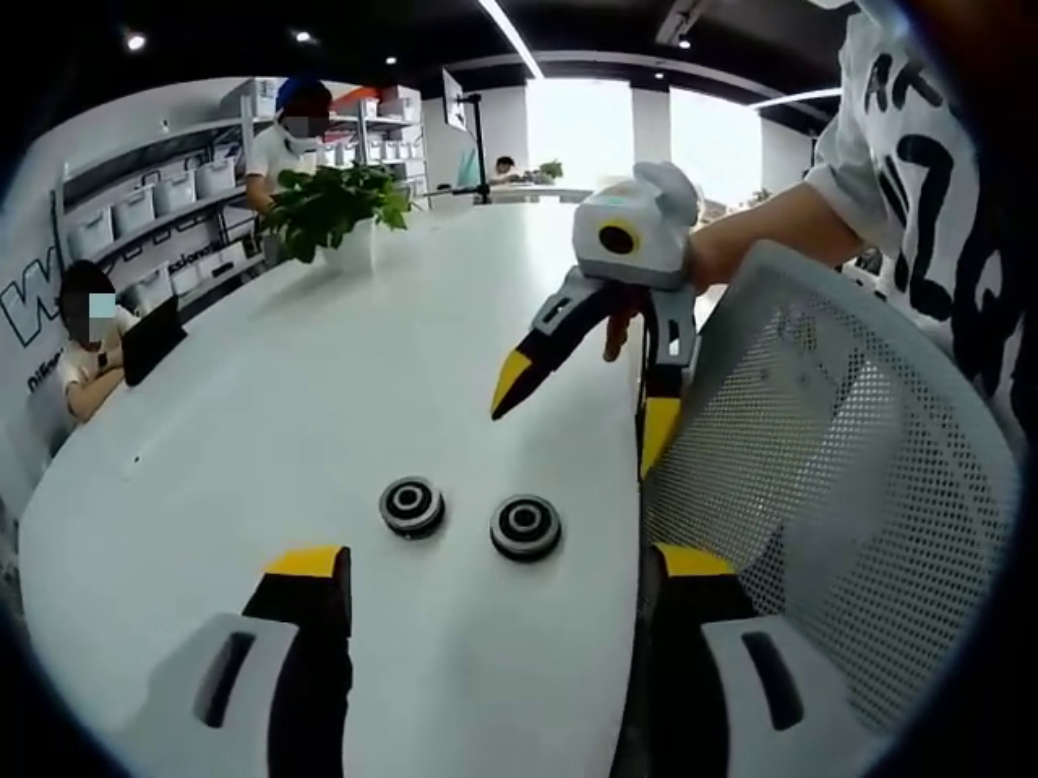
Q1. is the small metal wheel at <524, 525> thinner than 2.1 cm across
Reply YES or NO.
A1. NO

